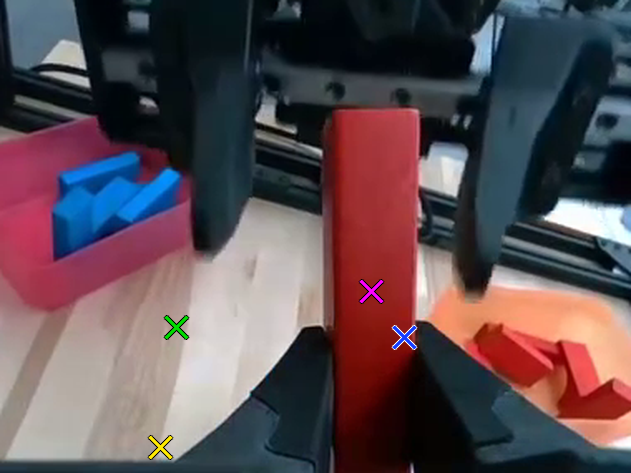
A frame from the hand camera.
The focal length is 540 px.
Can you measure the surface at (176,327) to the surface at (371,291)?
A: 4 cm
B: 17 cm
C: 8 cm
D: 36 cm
D: 36 cm
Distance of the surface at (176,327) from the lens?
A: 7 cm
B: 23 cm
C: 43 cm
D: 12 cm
C: 43 cm
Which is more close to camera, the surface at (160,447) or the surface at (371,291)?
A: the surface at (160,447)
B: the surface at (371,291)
B: the surface at (371,291)
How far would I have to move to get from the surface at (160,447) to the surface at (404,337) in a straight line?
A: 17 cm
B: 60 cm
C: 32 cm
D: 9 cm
C: 32 cm
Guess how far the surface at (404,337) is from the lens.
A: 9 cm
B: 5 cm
A: 9 cm
